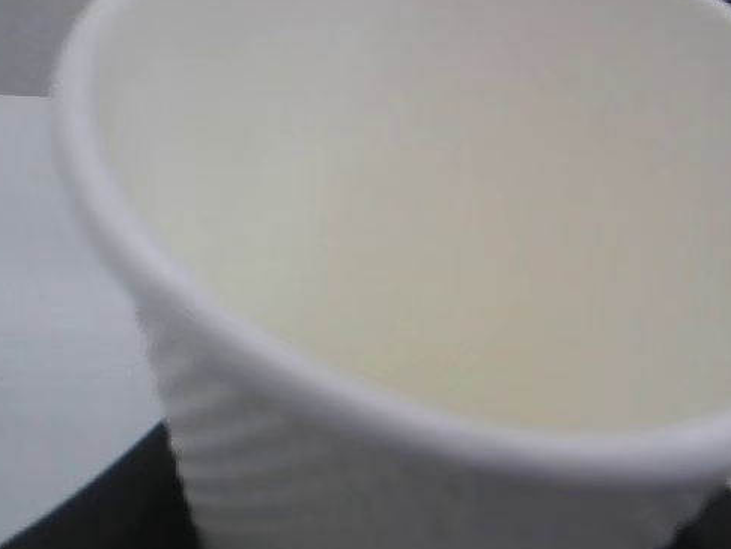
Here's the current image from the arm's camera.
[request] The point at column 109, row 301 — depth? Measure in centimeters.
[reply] About 42.7 centimeters.
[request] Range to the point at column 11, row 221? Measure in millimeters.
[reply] About 482 millimeters.
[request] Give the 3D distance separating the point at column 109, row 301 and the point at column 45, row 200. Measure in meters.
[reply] About 0.124 meters.
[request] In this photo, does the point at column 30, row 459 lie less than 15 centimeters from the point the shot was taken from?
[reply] No.
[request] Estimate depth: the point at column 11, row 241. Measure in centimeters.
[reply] About 46.5 centimeters.
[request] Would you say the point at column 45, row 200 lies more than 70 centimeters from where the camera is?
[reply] No.
